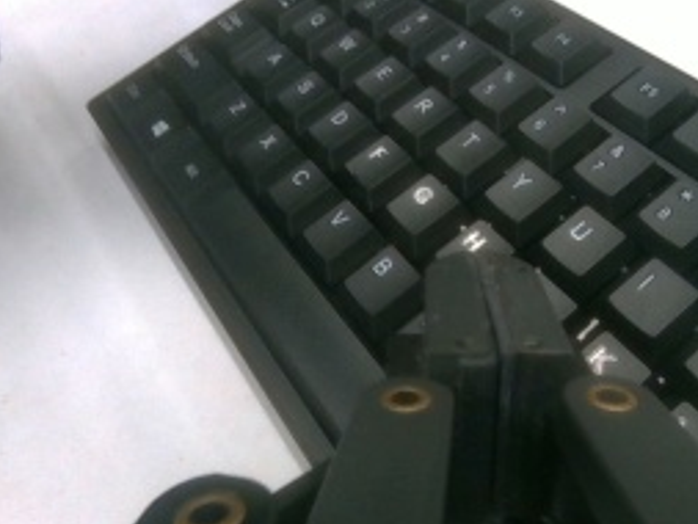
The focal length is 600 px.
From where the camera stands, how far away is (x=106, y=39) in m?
0.26

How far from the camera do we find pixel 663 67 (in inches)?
5.61

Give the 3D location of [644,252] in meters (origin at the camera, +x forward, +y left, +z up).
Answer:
(0.122, -0.063, 0.002)

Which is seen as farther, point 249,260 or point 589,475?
point 249,260

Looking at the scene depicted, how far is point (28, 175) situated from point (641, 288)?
0.20m

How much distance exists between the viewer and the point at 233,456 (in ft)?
0.48

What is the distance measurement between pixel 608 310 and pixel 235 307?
0.283 ft

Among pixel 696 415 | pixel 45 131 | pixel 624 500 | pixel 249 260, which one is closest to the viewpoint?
pixel 624 500

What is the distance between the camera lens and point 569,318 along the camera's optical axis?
11.7cm

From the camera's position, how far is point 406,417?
65mm

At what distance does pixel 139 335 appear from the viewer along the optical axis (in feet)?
0.57

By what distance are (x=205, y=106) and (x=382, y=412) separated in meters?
0.14

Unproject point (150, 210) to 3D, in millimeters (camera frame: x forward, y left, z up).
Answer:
(197, 61, 16)

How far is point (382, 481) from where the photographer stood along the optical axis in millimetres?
56

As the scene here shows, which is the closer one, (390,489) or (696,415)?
(390,489)

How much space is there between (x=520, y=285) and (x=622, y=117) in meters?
0.07

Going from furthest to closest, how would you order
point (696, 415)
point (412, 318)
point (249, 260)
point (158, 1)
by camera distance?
point (158, 1), point (249, 260), point (412, 318), point (696, 415)

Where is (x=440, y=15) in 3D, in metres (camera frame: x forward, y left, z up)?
(0.175, -0.027, 0.073)

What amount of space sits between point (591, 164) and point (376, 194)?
52 mm

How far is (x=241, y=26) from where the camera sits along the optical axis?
0.20 meters

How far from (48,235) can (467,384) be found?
17.2 centimetres

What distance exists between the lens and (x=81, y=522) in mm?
149

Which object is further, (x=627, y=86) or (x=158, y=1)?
(x=158, y=1)
